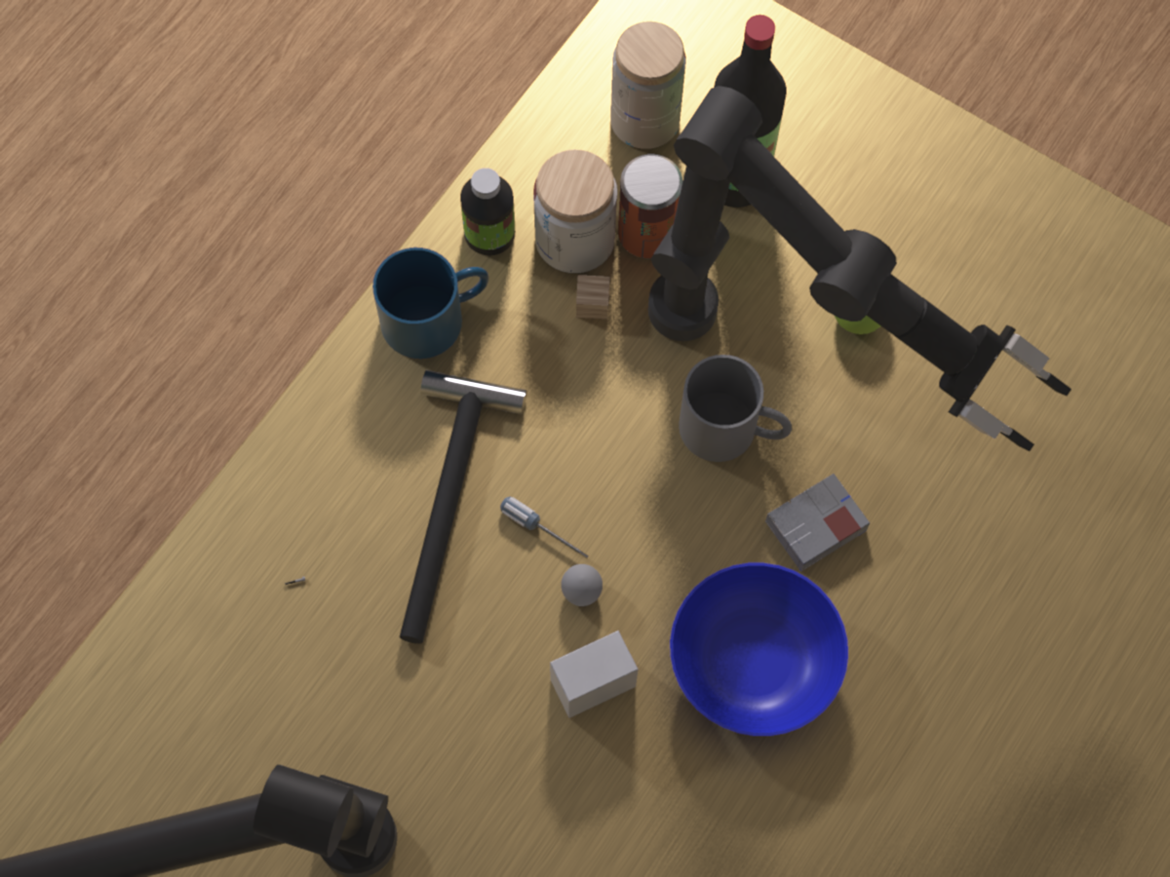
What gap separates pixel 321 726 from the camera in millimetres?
1947

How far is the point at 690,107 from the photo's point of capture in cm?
221.2

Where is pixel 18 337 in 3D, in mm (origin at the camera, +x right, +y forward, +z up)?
(-823, 2810, 147)

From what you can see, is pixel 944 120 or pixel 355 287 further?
pixel 355 287

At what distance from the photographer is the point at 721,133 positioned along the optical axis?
67.73 inches

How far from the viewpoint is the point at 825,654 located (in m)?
1.954

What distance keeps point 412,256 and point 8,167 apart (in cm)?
111.7

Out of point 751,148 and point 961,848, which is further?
point 961,848

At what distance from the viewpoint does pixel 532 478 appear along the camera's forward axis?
2.046 m

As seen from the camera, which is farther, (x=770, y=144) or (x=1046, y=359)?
(x=770, y=144)

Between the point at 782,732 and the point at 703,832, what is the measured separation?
128 mm

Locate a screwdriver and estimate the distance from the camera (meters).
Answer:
[530,519], 2.009 meters

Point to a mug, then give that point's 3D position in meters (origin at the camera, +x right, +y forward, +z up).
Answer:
(421, 301), at (-0.179, 2.116, 0.150)

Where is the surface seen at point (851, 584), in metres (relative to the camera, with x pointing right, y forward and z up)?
(0.276, 2.006, -0.151)

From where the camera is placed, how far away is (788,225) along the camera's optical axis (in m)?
1.744

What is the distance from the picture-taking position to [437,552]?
6.528 ft

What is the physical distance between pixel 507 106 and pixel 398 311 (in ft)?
3.040

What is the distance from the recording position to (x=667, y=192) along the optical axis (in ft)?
6.673

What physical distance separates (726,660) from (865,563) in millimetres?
181
